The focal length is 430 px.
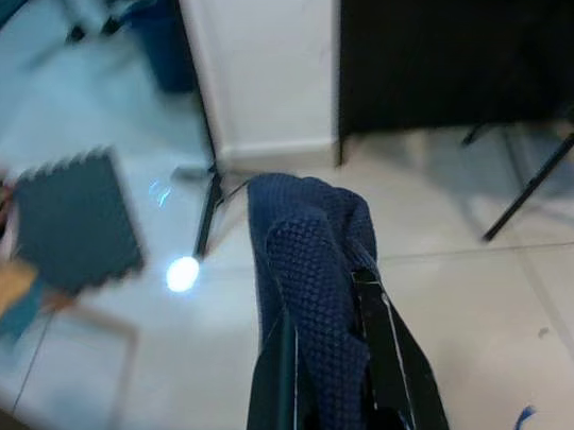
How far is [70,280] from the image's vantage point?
0.995 meters

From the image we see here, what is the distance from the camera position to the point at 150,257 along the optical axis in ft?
3.446

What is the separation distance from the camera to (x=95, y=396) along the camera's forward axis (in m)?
0.843

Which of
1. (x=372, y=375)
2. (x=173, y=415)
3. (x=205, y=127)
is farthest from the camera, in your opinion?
(x=205, y=127)

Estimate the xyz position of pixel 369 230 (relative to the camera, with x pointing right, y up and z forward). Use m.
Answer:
(0.024, -0.005, 0.123)

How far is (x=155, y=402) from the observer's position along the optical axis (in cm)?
83.0

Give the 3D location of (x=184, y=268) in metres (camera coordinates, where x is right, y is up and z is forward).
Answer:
(-0.240, -0.125, 1.024)

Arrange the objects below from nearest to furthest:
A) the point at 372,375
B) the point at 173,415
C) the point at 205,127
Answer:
the point at 372,375
the point at 173,415
the point at 205,127

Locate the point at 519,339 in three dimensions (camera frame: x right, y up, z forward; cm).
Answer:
(46.8, -25.1, 84.5)

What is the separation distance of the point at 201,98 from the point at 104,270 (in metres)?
0.463

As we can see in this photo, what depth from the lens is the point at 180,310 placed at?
0.947m

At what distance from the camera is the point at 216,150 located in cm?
115.8

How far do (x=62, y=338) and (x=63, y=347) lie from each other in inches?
0.92

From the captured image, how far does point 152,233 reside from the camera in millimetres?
1105

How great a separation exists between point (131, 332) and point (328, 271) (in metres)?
0.942

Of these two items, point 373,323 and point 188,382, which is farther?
point 188,382

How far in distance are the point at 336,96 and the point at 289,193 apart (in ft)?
3.366

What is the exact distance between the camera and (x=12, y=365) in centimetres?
88.9

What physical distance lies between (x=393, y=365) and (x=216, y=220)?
3.519ft

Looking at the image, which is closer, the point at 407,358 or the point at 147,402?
the point at 407,358

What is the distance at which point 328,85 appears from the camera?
1050mm

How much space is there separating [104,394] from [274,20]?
0.841 meters

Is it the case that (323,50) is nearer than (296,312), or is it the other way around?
(296,312)
